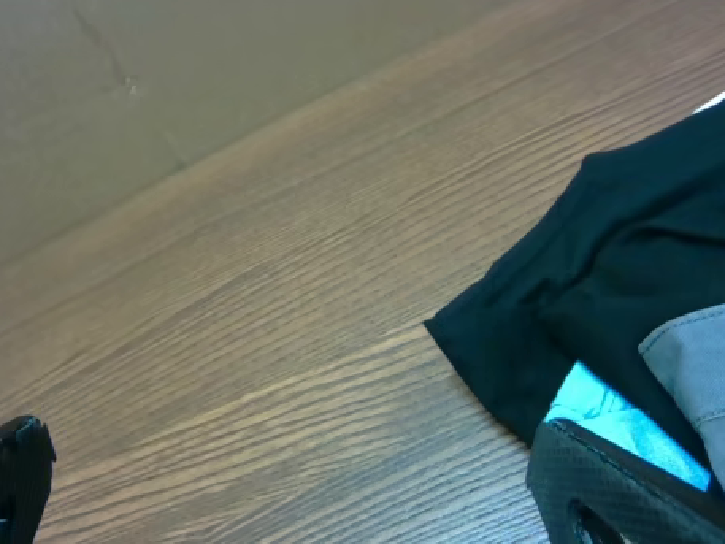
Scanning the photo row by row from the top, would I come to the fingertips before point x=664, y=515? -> yes
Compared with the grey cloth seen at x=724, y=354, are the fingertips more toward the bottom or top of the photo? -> bottom
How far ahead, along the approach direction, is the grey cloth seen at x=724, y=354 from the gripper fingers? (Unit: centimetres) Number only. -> 7.5
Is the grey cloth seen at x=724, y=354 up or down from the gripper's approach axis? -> down
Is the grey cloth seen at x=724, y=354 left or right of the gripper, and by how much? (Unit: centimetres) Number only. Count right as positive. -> +14.9
